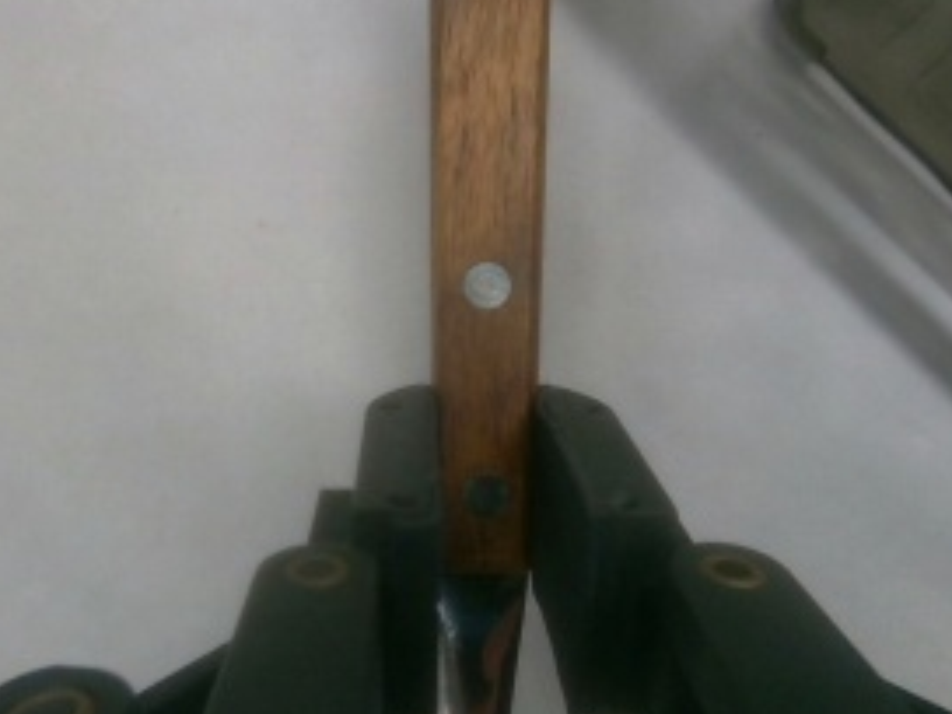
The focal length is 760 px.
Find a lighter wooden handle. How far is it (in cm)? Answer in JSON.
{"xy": [470, 369], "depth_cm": 8.5}
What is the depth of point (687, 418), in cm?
12.7
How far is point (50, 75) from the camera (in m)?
0.136
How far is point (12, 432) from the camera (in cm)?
13.3
